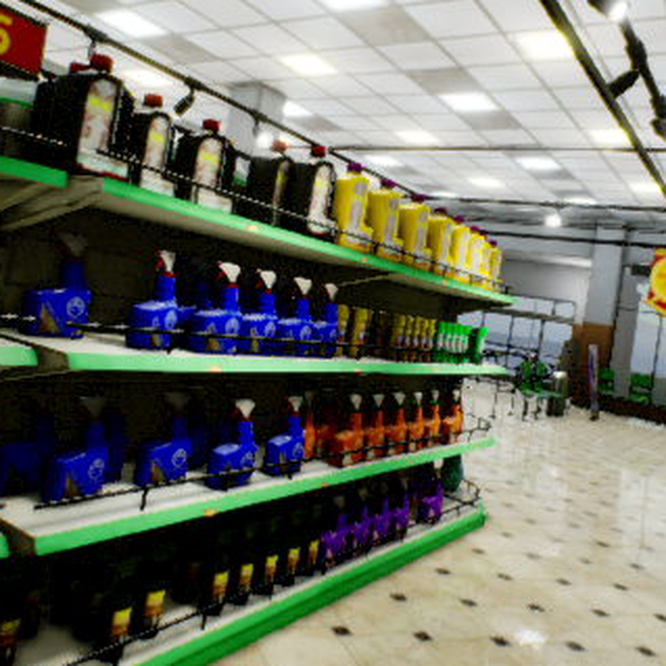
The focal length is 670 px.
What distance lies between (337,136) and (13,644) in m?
12.1

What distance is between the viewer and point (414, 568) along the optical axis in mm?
4550

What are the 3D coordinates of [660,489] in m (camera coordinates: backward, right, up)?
(-8.55, 4.12, -1.93)

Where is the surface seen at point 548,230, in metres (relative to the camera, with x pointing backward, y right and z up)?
(-18.47, 6.03, 2.93)

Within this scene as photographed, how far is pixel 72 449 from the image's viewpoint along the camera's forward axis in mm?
2608

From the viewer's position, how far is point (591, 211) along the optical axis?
1679 centimetres

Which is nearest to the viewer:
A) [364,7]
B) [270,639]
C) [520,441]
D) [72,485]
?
[72,485]

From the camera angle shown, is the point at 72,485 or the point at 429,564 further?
the point at 429,564

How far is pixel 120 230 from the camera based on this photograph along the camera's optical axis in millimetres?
2971

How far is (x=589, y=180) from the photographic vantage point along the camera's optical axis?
534 inches

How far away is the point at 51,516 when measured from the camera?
2.41m

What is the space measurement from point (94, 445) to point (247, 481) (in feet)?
2.54

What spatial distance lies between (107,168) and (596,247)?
17.1 m

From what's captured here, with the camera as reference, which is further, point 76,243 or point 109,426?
point 109,426

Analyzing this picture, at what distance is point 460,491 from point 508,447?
12.6 ft

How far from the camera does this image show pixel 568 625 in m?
4.07

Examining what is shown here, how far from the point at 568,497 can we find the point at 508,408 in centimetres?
759

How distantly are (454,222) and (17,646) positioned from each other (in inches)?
140

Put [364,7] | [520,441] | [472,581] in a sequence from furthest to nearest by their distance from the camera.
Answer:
[520,441]
[364,7]
[472,581]

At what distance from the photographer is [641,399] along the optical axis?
1655 cm

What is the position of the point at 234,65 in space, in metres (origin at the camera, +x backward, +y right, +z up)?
(-9.99, -1.51, 4.14)

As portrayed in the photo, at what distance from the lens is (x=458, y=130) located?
453 inches

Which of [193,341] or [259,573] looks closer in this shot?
[193,341]
